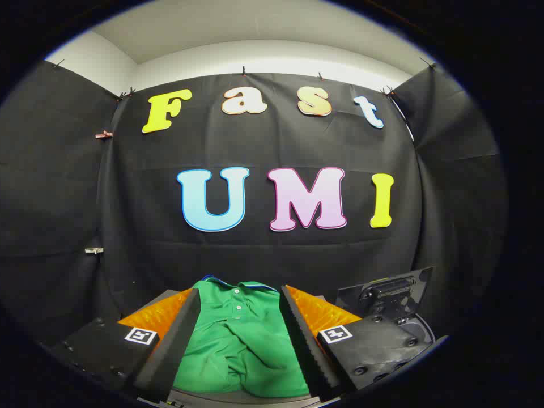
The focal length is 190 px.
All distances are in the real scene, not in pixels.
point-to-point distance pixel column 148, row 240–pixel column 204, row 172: 47 centimeters
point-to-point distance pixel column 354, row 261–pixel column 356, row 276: 10 centimeters
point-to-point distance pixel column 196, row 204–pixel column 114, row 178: 52 centimeters
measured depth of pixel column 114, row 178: 71 centimeters
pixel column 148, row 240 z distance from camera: 74 centimeters
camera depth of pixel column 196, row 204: 77 centimeters
